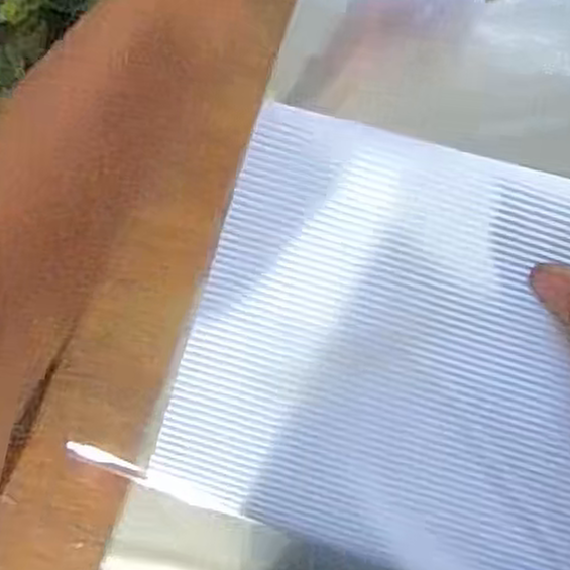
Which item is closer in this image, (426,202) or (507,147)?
(426,202)

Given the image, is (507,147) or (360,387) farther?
(507,147)

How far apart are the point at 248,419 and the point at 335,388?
0.04m

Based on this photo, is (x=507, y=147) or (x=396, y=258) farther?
(x=507, y=147)

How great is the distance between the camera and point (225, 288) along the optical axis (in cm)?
35.3

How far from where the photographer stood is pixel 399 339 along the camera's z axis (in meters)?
0.36

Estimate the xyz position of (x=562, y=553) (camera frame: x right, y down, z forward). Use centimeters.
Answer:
(12.7, 12.2, 36.5)

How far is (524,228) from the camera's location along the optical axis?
13.66 inches

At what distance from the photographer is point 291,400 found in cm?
35.9

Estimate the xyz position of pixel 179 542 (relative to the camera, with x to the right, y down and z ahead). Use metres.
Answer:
(-0.072, 0.174, 0.556)

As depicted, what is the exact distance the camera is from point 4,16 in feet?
1.50

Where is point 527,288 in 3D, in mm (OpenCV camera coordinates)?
(108, 1, 348)

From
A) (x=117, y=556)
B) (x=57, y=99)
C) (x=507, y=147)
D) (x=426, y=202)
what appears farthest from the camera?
(x=117, y=556)

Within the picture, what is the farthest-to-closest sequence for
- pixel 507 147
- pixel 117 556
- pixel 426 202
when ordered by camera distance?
pixel 117 556, pixel 507 147, pixel 426 202

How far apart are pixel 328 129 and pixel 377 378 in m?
0.11

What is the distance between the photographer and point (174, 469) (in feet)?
1.21

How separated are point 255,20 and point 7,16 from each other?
14.8 centimetres

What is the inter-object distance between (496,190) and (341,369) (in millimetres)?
107

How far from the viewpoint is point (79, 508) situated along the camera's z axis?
1.844ft

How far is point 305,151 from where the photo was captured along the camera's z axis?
342mm

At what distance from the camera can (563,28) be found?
0.47m

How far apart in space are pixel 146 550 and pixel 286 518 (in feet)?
0.73

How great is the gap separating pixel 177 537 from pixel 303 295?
10.80 inches
